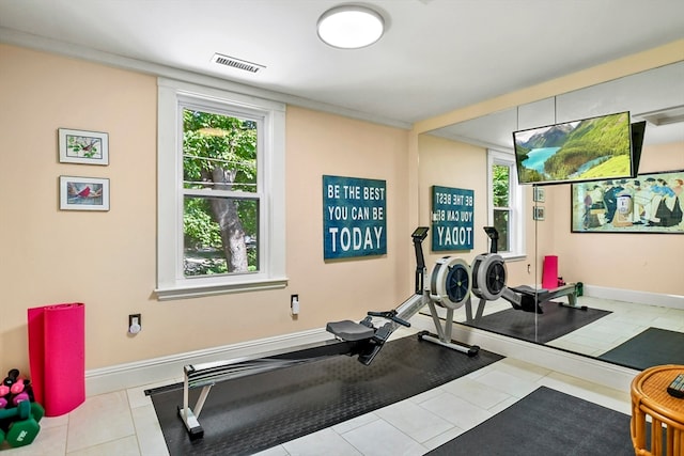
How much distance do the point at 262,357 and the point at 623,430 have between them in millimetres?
2369

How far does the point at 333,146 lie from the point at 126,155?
2067 mm

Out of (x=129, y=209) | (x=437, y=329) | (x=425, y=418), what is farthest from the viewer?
(x=437, y=329)

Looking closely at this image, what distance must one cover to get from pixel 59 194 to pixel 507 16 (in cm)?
341

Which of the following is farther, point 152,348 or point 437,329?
point 437,329

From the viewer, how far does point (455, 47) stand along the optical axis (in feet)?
9.00

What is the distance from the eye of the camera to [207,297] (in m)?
3.29

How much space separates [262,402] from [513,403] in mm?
1848

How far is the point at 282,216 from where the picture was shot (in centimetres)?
371

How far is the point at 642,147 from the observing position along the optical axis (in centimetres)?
284

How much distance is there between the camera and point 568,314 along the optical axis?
3.62 m

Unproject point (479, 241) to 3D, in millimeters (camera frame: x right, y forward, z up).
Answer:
(1669, 4340, -169)

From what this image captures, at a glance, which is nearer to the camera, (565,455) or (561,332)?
(565,455)

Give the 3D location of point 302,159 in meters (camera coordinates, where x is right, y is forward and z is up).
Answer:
(-0.42, 3.86, 0.74)

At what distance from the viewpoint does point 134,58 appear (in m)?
2.88

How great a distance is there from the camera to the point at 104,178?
284 cm

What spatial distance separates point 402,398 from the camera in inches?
106

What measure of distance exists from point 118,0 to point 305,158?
206cm

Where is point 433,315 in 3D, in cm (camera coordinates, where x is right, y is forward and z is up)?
(99, 386, -95)

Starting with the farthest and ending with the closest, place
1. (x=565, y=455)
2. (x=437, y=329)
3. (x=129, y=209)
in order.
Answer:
1. (x=437, y=329)
2. (x=129, y=209)
3. (x=565, y=455)

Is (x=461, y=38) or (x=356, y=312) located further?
(x=356, y=312)

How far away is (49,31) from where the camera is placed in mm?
2496

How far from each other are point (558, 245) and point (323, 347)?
2698mm
